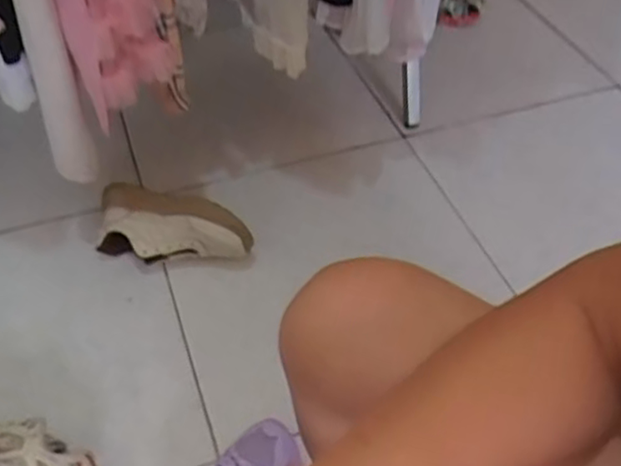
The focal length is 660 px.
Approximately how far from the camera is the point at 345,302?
0.390 meters

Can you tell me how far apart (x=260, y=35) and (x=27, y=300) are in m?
0.512

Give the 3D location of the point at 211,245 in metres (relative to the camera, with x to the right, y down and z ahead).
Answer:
(-0.147, 0.018, 0.983)

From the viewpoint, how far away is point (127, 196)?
1012 mm

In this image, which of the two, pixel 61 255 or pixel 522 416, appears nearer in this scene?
pixel 522 416

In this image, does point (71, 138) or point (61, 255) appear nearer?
point (71, 138)

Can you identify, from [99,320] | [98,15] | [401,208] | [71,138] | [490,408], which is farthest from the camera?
[401,208]

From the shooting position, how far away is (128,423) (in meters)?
0.843

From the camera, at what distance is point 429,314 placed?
389 mm

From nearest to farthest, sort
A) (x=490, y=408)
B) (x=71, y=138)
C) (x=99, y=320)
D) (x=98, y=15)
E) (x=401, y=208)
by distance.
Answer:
(x=490, y=408), (x=98, y=15), (x=71, y=138), (x=99, y=320), (x=401, y=208)

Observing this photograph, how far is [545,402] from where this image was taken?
12.38 inches

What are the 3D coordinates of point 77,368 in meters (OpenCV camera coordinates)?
(-0.314, 0.182, 0.890)

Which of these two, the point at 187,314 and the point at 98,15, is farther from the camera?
the point at 187,314

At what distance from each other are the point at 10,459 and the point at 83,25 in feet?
1.625

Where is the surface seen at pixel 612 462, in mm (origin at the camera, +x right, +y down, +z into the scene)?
(166, 126, 364)

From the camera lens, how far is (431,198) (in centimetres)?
115.1

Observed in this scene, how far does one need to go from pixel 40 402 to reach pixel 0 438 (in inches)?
4.03

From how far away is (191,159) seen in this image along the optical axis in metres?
1.194

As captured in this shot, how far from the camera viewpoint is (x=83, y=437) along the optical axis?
82.5cm

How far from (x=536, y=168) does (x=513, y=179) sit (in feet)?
0.190

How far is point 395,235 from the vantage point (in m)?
1.109

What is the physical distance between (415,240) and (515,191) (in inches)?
8.74

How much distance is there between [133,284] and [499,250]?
0.581m
